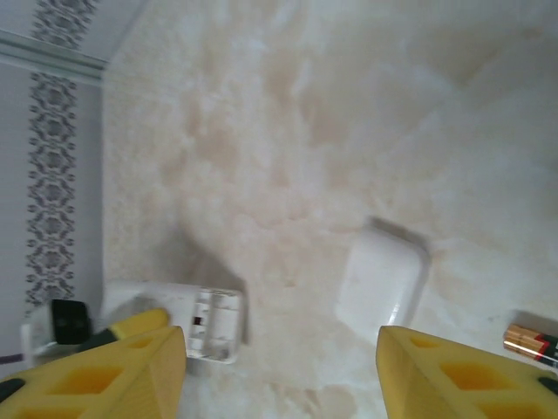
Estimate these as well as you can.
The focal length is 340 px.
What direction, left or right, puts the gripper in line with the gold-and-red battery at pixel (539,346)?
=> right
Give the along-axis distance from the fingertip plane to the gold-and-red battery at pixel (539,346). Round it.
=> ~2 centimetres
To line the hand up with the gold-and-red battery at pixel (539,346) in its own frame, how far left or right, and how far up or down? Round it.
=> right by 9 centimetres / down by 2 centimetres
